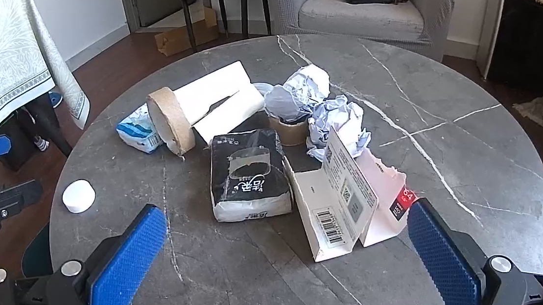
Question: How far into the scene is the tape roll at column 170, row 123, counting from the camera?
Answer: Approx. 22.9 cm.

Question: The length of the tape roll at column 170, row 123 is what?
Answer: Approx. 5.7 cm.

